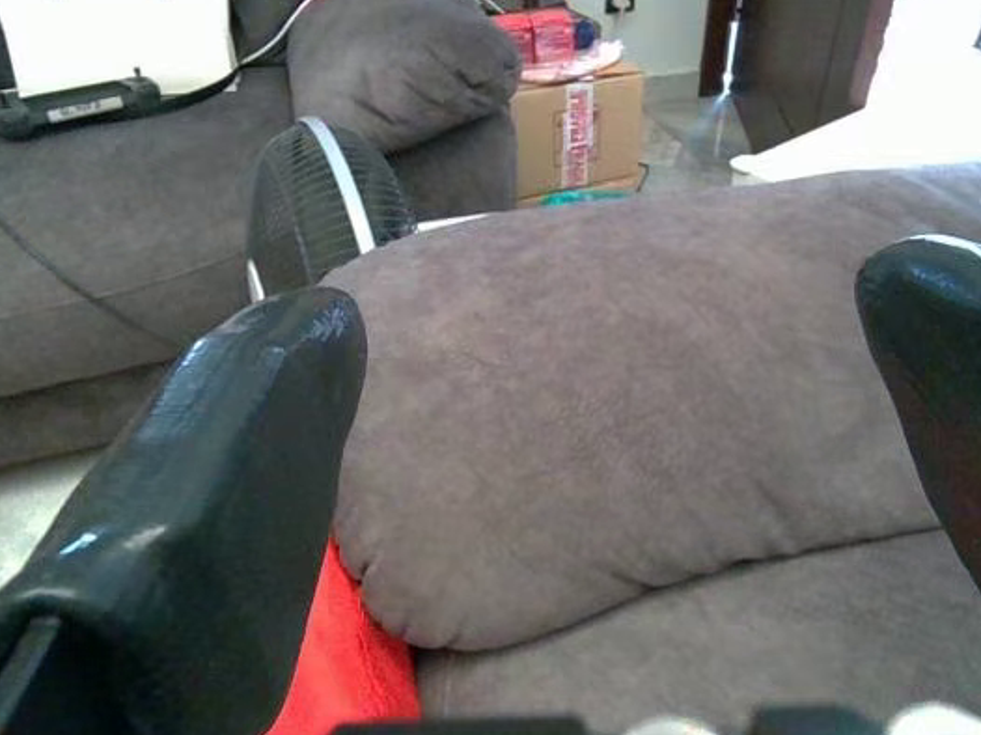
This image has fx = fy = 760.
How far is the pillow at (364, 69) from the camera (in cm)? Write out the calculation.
True size ≈ 26.0 cm
Edges: (293, 100), (487, 18)
Apparent size = √((487 - 293)² + (100 - 18)²) = 211 px
Depth = focal length · true size / apparent size = 760 · 26.0 / 211 = 93.6 cm
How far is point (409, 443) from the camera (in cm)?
42.3
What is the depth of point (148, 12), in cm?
107.5
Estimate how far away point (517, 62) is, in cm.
93.1
